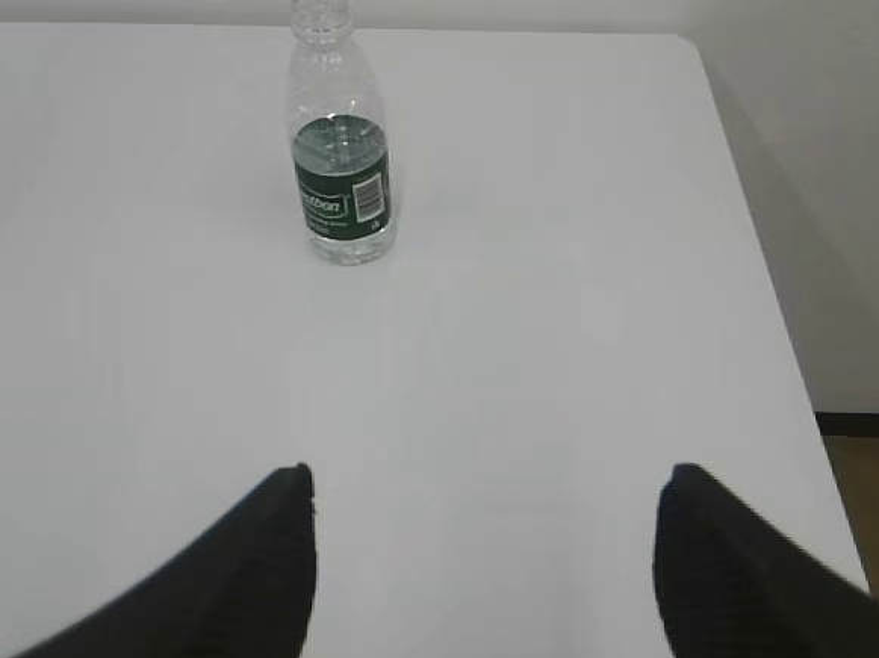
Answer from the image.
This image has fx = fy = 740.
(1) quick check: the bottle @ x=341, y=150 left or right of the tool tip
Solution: Left.
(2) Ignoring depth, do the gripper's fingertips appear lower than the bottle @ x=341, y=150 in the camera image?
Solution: Yes.
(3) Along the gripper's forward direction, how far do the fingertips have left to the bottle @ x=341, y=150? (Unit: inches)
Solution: 13.7in.
